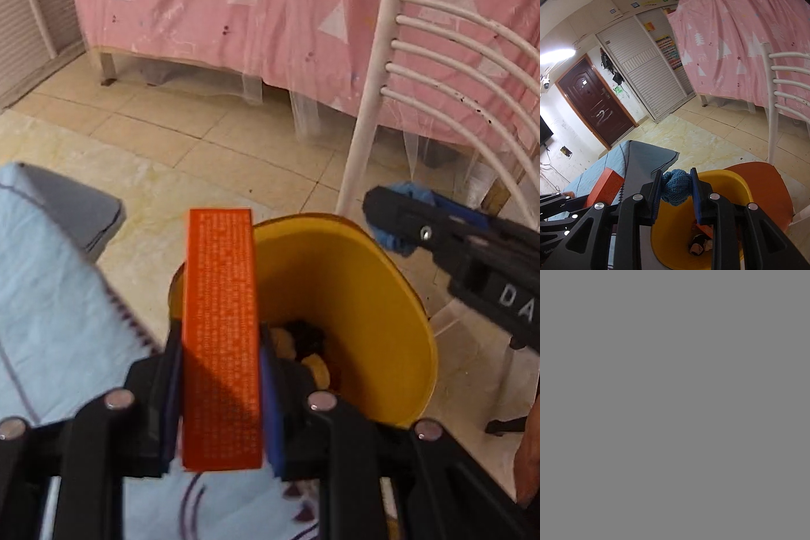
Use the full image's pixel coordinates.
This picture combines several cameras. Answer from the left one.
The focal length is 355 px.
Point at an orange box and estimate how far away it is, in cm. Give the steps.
Pixel: (222, 331)
Edge pixels: (182, 340), (260, 340)
Apparent size = 260 - 182 = 78 px
Real size ≈ 2.4 cm
Depth = focal length · real size / apparent size = 355 · 2.4 / 78 = 10.9 cm
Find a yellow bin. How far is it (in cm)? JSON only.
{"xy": [381, 290], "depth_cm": 32.1}
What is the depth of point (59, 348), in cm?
17.2
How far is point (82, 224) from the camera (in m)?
0.388
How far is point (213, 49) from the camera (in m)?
1.194
